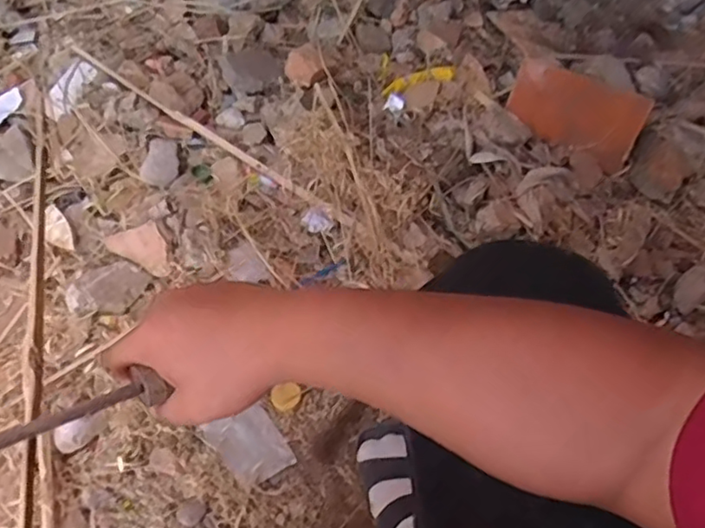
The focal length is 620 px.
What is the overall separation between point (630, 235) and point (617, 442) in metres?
0.65

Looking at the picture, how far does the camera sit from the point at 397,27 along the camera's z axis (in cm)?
111.8

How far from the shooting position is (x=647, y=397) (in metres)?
0.31

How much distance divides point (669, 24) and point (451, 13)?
43.2 centimetres

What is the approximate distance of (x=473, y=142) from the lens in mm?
948

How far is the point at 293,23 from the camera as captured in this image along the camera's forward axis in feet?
3.73

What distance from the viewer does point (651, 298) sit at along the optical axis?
2.946 feet

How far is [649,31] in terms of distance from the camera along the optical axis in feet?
3.82

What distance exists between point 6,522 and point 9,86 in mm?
703

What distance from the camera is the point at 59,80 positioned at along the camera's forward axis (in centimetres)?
99.4

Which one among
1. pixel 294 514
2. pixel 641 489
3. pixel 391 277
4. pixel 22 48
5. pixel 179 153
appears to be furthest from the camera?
pixel 22 48

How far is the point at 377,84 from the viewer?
3.517ft

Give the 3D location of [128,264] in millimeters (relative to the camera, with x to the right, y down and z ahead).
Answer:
(-302, 1, 837)

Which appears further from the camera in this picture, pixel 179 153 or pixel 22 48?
pixel 22 48

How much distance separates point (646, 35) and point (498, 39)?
11.13 inches

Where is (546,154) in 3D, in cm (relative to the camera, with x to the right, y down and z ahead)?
(29.8, -16.9, 95.6)

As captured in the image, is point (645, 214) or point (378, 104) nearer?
point (645, 214)

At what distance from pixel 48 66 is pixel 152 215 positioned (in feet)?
1.22

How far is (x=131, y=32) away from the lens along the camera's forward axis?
3.505 feet

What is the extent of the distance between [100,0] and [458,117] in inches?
26.70

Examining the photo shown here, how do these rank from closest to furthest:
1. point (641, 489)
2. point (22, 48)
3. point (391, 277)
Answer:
1. point (641, 489)
2. point (391, 277)
3. point (22, 48)

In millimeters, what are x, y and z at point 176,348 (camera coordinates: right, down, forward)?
(-108, 52, 379)
